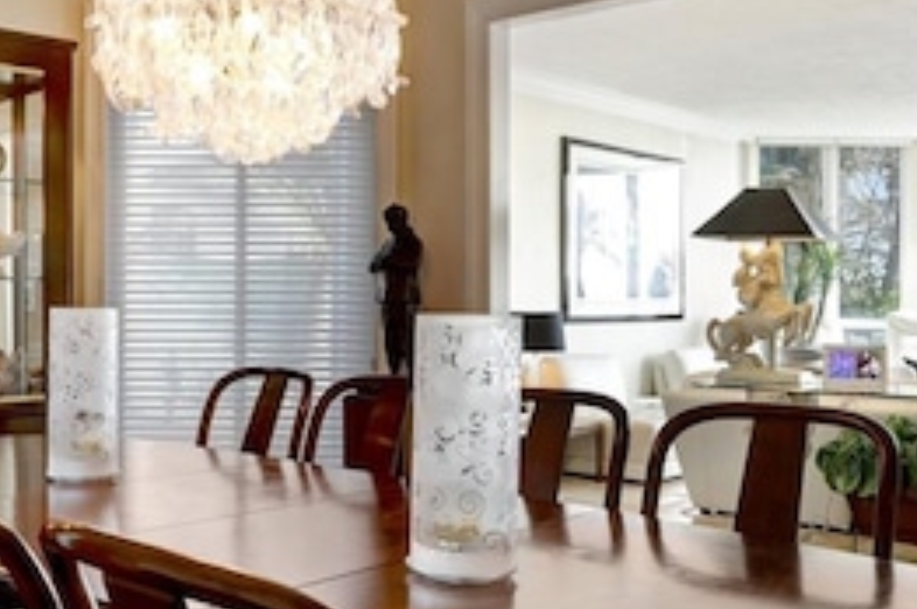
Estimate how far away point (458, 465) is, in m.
1.604
